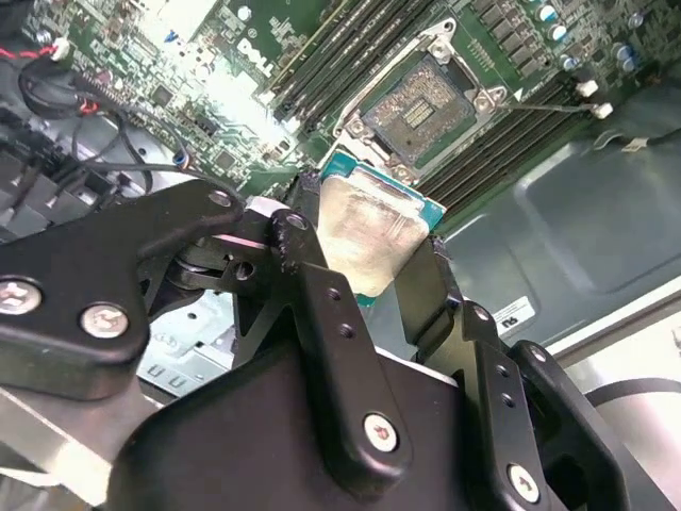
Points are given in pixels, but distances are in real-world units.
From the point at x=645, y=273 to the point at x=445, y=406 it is 174 millimeters.
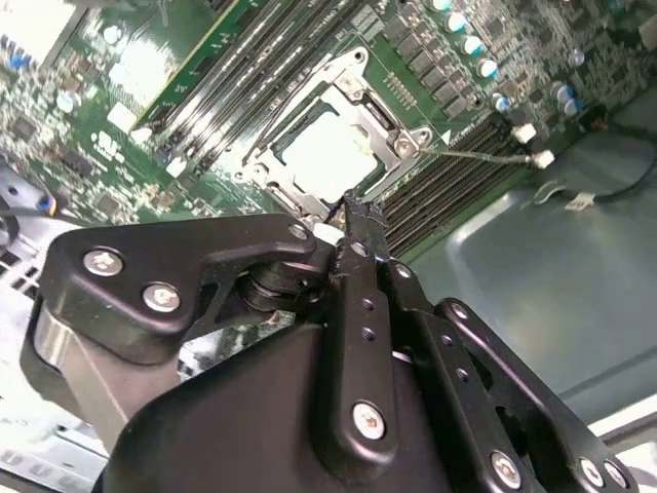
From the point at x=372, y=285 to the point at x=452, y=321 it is 25 millimeters.
